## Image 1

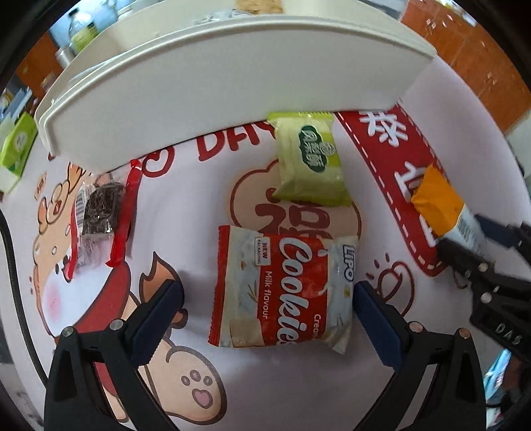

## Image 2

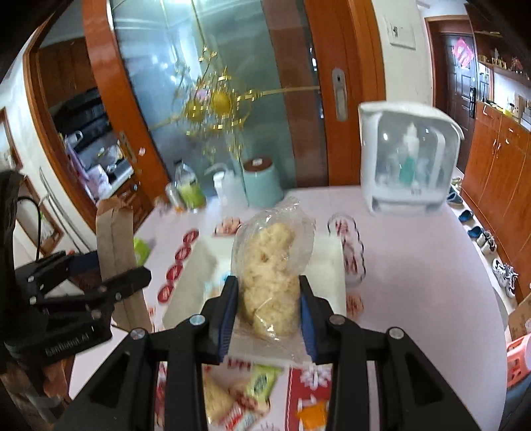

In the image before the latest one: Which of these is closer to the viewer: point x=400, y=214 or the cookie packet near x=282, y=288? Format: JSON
{"result": "cookie packet near x=282, y=288"}
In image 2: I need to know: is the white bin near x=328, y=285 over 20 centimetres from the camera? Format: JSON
{"result": true}
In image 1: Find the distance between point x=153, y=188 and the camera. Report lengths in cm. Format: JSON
{"result_cm": 12.9}
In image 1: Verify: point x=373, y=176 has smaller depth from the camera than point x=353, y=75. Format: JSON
{"result": false}
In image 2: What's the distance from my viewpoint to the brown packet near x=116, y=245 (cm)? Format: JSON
{"result_cm": 12.9}
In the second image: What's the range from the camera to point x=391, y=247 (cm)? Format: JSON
{"result_cm": 42.2}
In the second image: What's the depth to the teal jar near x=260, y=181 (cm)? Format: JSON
{"result_cm": 56.0}
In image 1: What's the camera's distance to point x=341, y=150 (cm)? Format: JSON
{"result_cm": 13.6}
